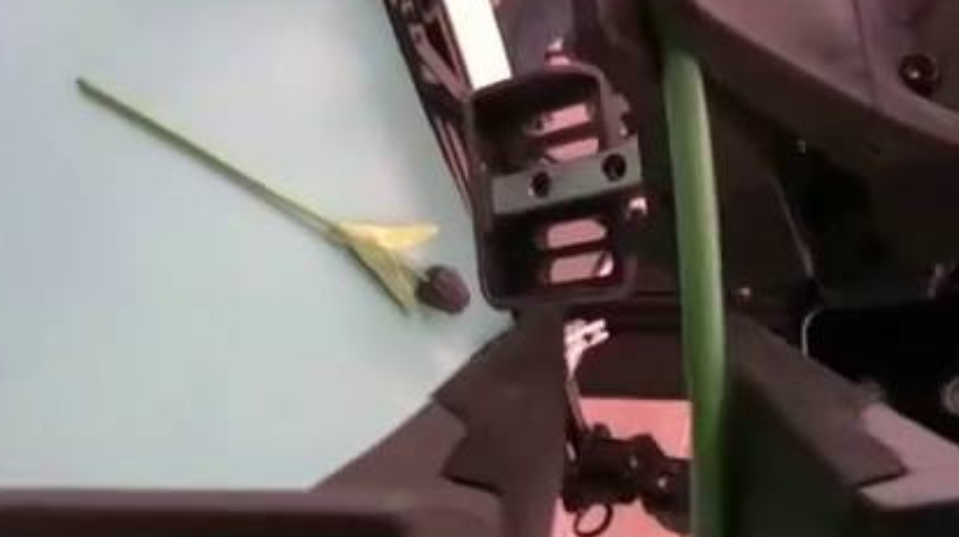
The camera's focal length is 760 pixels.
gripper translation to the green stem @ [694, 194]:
0 centimeters right / 3 centimeters up / 1 centimeter back.
